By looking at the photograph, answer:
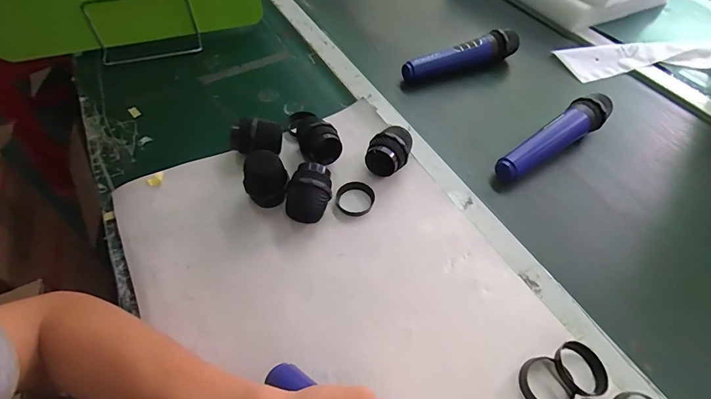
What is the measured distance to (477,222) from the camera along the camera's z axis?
42.8 cm

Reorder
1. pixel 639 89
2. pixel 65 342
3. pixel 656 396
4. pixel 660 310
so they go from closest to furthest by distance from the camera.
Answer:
1. pixel 65 342
2. pixel 656 396
3. pixel 660 310
4. pixel 639 89

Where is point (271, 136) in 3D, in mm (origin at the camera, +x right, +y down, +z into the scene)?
(-102, -77, 455)

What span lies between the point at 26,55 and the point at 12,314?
1.836 ft

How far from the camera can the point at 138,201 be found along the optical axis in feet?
1.42

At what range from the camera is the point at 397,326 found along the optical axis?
1.148 feet

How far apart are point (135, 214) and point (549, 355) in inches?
17.50

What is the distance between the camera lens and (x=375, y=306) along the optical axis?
1.187 ft

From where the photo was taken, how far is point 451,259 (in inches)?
15.47

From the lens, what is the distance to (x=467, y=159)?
1.768 feet

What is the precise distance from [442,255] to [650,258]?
1.045ft

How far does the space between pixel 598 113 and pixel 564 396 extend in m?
0.37

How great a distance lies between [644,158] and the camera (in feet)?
1.71

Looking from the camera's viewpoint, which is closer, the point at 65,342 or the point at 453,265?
the point at 65,342

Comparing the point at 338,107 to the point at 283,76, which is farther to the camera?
the point at 283,76

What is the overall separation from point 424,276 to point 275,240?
0.16 meters

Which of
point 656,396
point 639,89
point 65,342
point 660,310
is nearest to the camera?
point 65,342

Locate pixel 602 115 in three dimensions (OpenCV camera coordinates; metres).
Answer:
(0.331, -0.113, 0.502)

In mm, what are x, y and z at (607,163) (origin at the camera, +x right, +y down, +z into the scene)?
(349, -51, 520)

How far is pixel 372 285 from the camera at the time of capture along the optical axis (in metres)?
0.38

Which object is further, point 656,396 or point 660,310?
point 660,310

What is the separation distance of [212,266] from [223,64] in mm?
372

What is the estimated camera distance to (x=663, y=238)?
501 mm
